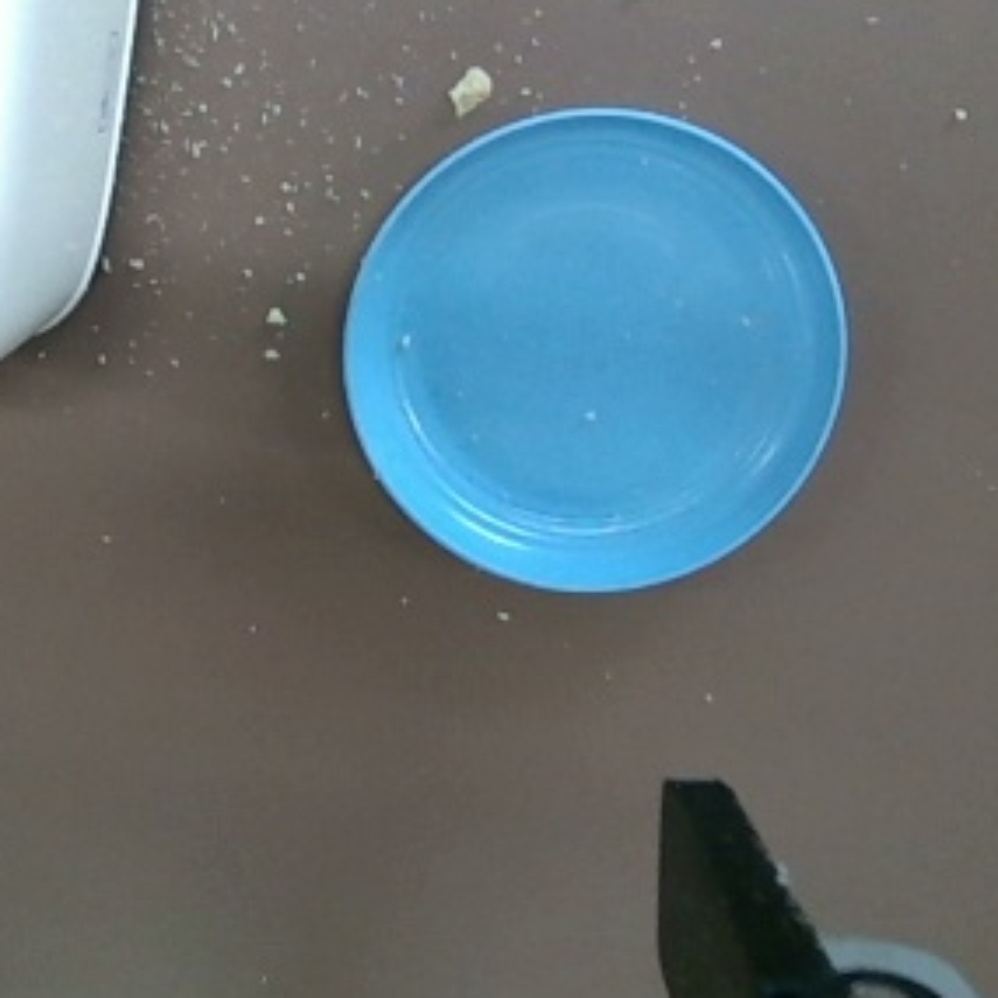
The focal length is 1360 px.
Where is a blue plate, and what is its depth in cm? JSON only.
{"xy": [593, 355], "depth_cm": 55.7}
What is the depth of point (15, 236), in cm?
42.7
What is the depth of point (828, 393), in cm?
53.6
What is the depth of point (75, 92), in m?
0.464
